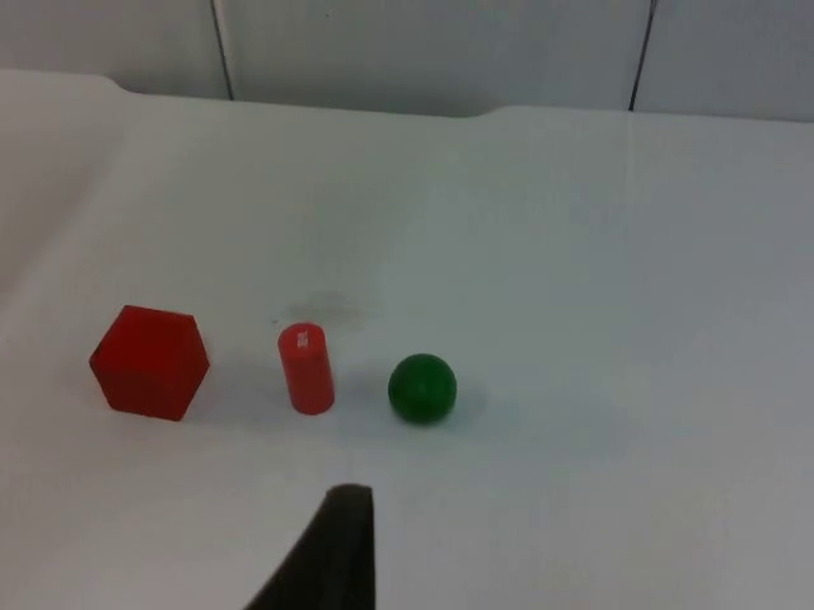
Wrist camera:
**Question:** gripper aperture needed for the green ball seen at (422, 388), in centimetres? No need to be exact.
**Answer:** Approximately 4 centimetres.

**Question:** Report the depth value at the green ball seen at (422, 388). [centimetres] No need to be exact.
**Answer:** Its depth is about 47 centimetres.

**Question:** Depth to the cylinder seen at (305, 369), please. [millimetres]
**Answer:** Approximately 469 millimetres.

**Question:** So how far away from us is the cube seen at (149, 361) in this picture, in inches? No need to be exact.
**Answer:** Maybe 19 inches.

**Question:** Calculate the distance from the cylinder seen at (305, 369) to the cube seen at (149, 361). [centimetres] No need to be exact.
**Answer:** I get 9 centimetres.

